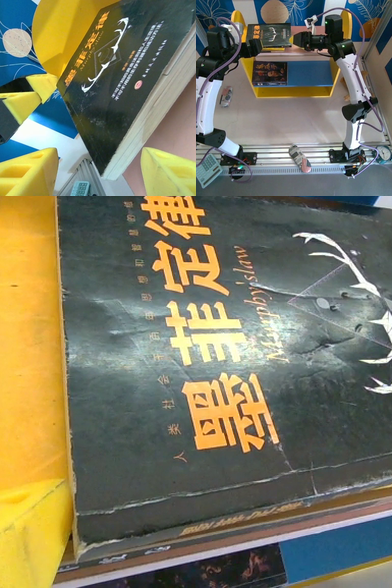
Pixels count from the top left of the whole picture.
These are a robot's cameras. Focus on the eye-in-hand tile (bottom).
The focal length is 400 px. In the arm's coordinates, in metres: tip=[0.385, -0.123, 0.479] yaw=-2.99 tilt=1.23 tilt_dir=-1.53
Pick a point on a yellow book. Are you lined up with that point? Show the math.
Yellow book: pixel (3, 364)
Spot straight below the gripper: (216, 516)
Offset right in the image ≈ -0.069 m
Offset up in the image ≈ 0.044 m
Image right, in the arm's axes = (cos(yaw), sin(yaw)) = (cos(-2.99), sin(-2.99)) = (-0.989, -0.151)
Image up, in the arm's axes = (-sin(yaw), cos(yaw)) = (0.151, -0.989)
Move = offset right × image right + offset up × image up = -0.069 × (-0.989, -0.151) + 0.044 × (0.151, -0.989) = (0.075, -0.033) m
New position = tip + move = (0.385, -0.123) + (0.075, -0.033) = (0.460, -0.156) m
Length of the move = √(0.075² + (-0.033)²) = 0.082 m
Lined up (within 0.02 m)? 0.082 ≥ 0.02, so no
